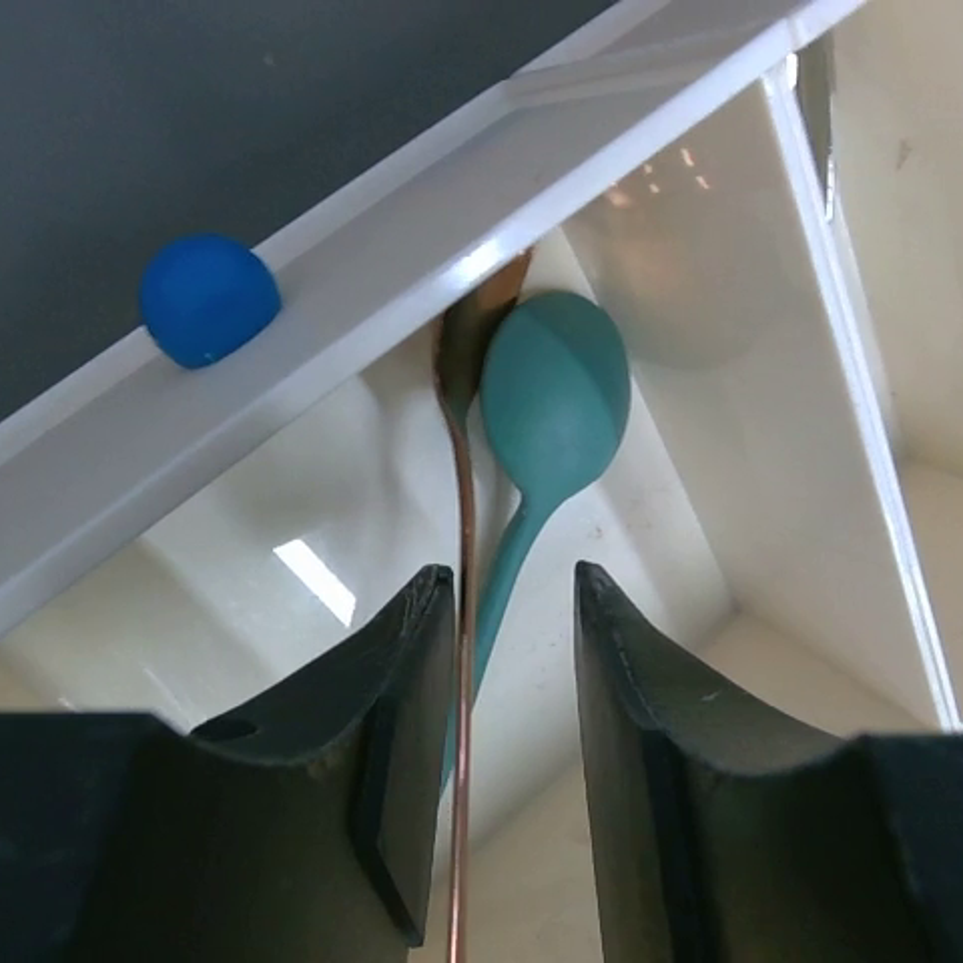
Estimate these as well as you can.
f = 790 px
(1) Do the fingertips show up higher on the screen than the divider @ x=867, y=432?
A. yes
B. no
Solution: B
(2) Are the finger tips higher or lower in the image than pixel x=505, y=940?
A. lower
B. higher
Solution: B
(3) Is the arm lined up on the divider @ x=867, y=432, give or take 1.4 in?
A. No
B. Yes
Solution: A
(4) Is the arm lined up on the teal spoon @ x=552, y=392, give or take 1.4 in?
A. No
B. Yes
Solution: B
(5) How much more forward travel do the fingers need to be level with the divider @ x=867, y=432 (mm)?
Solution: 12 mm
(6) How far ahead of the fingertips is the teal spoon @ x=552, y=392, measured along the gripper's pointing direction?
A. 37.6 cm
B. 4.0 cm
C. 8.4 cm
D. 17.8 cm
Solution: B
